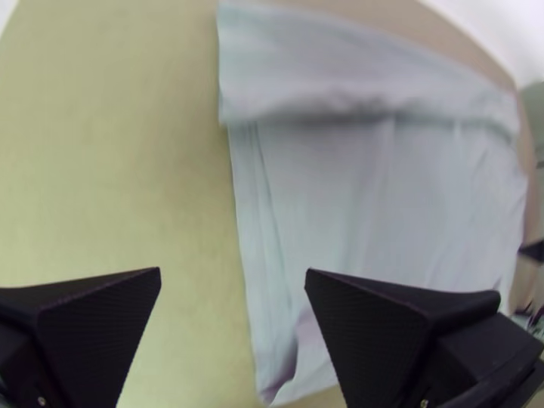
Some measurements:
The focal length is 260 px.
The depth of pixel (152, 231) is 0.179 meters.
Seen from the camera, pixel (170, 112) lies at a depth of 0.189 meters.
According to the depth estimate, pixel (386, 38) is 0.272 meters from the camera.
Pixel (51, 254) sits 0.151 meters from the camera.
